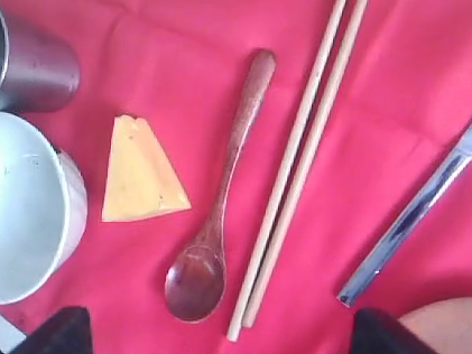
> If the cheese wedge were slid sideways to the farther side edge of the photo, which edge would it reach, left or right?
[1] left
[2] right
[2] right
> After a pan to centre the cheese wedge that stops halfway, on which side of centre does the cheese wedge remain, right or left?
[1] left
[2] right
[1] left
